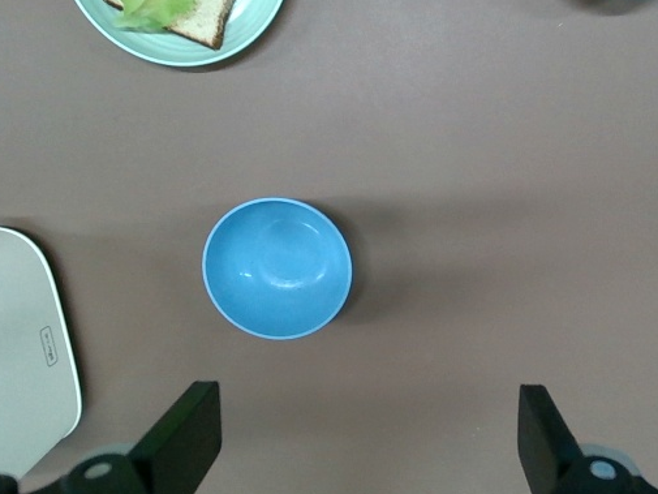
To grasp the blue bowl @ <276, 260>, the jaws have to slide left.
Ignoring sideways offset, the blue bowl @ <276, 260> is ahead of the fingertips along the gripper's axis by 33 centimeters.
